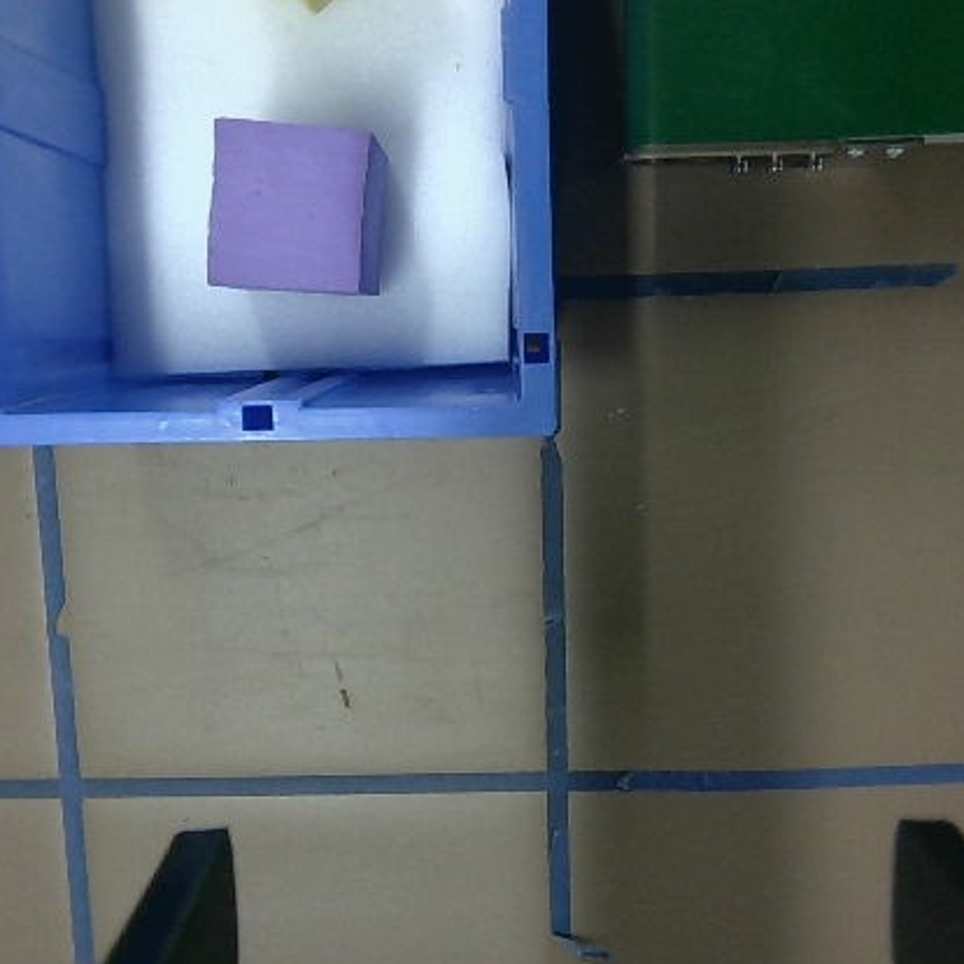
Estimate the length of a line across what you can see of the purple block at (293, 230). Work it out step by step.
True span ≈ 6.3 cm
Endpoints: (289, 293), (301, 123)
Apparent span = √((301 − 289)² + (293 − 123)²) = 170 px
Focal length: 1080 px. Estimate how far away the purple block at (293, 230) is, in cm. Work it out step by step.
Depth = focal length × true span / apparent span = 1080 × 6.3 / 170 = 40.0 cm
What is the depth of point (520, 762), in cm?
53.0
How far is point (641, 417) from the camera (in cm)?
50.0
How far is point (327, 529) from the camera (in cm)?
51.7
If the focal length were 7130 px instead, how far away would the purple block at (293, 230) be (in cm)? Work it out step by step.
Depth = focal length × true span / apparent span = 7130 × 6.3 / 170 = 264.2 cm
